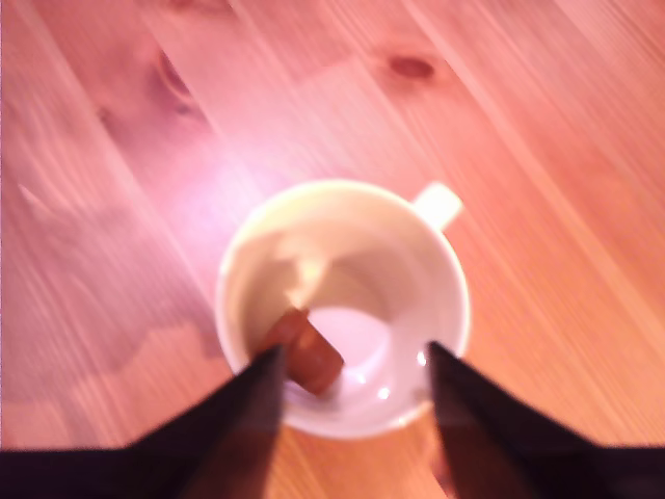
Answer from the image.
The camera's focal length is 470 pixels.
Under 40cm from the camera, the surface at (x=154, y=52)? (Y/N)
Y
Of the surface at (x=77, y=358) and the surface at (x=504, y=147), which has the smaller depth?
The surface at (x=77, y=358)
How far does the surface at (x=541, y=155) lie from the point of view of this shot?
Around 26.3cm
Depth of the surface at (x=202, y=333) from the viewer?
Around 21.3cm
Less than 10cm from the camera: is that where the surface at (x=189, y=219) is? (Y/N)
N
